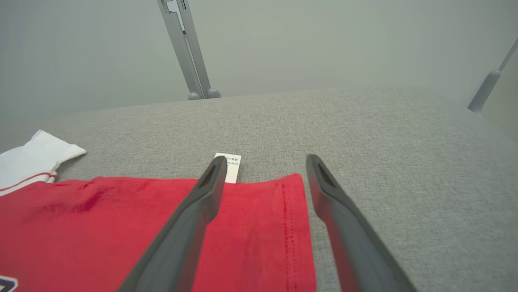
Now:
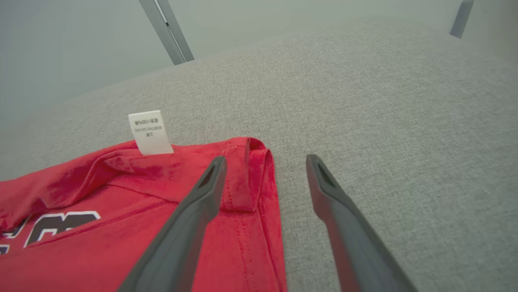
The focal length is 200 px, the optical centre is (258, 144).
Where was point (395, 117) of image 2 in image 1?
[474, 279]
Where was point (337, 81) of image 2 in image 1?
[395, 195]
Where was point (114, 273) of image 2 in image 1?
out of view
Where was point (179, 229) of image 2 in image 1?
on the gripper
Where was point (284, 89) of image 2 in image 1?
hidden
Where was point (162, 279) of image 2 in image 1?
on the gripper
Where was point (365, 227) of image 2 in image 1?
on the gripper
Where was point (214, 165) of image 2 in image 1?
on the gripper
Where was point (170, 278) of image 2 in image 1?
on the gripper
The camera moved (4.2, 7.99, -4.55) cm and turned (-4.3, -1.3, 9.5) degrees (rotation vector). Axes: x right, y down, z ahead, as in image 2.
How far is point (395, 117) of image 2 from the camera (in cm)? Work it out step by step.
Same point in image 1: (474, 279)
Lens distortion: too large to triangulate
Depth by eye ≈ 17.2 cm
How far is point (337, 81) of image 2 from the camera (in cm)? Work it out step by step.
Same point in image 1: (395, 195)
Lens distortion: small
Corrected for the turn = (395, 195) rotated by (4.3, 1.3, -9.5) degrees = (405, 156)
Parallax in y = 156 - 81 = 75 px
Pixels from centre = 156 - 144 = 12 px
Depth = (focal length * move down - pixels from centre * move ahead) / parallax = (200 * 7.99 - 12 * (-4.55)) / 75 = (1598 - (-54.6)) / 75 = 1652.6 / 75 = 22.0 cm
